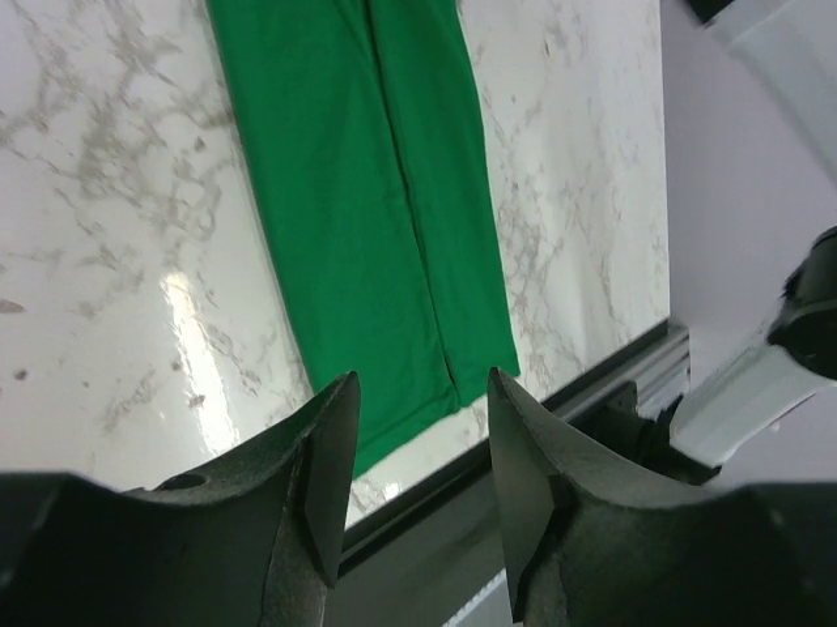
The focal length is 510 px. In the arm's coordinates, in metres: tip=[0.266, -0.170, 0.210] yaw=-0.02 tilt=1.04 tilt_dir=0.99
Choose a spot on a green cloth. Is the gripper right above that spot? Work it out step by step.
Green cloth: pixel (356, 101)
Going straight down, the gripper lands at: (190, 332)
Error right in the image: about 0.110 m
Error up in the image: about 0.155 m
Image right, in the arm's axes = (cos(yaw), sin(yaw)) = (cos(-0.02), sin(-0.02)) = (1.000, -0.020)
Image up, in the arm's axes = (-sin(yaw), cos(yaw)) = (0.020, 1.000)
Move = error right * image right + error up * image up = 0.110 * (1.000, -0.020) + 0.155 * (0.020, 1.000) = (0.113, 0.153) m
New position = tip + move = (0.266, -0.170) + (0.113, 0.153) = (0.379, -0.017) m
Distance to move = sqrt(0.113^2 + 0.153^2) = 0.190 m
Lined up (within 0.02 m)? 0.190 >= 0.02, so no
